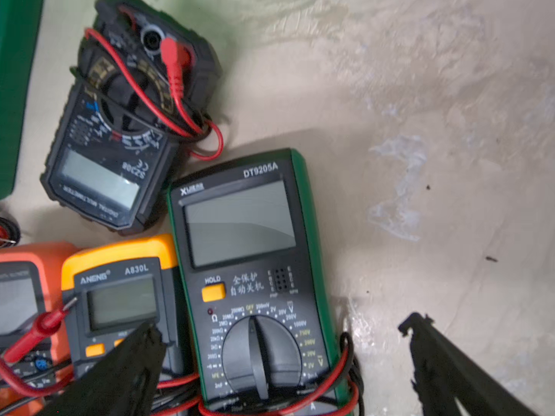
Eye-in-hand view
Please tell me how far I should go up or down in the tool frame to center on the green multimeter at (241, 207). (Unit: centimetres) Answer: I'd say 1.5 cm up.
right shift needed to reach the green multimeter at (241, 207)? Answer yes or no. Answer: No
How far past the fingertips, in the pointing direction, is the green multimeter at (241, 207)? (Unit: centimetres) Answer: 6.4 cm ahead.
